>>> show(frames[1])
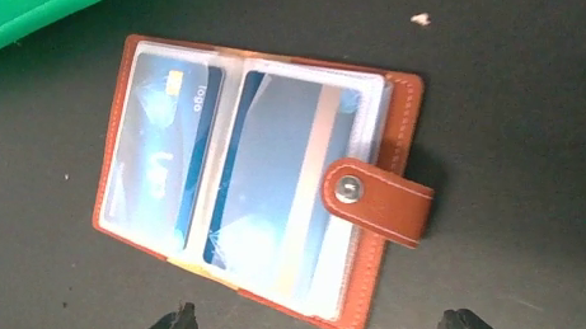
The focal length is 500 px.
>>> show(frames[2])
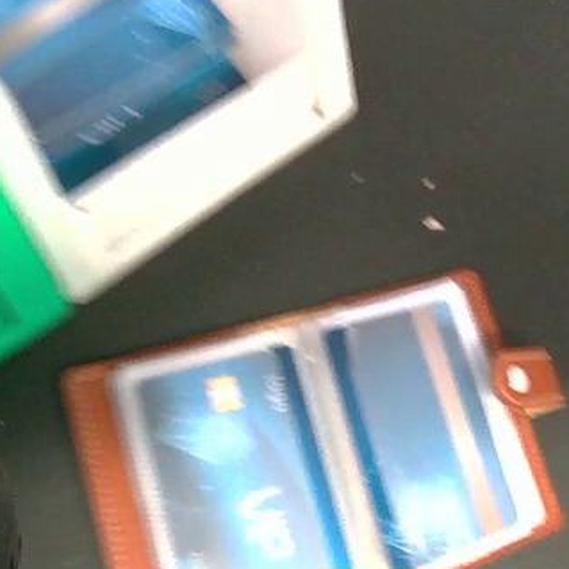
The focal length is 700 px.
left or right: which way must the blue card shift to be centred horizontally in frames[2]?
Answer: Left
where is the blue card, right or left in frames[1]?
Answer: Left
